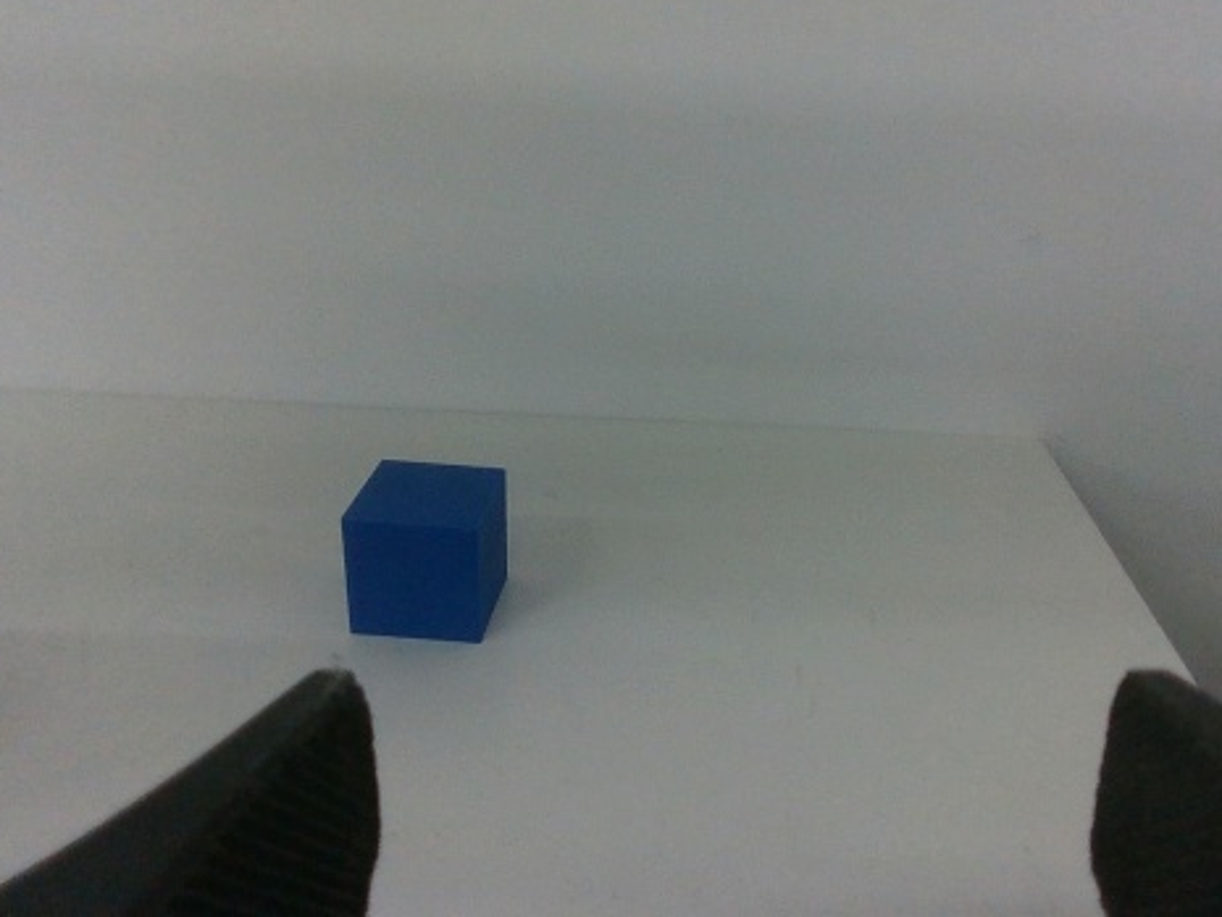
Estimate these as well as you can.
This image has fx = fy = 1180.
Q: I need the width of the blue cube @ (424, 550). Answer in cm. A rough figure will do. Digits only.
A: 6
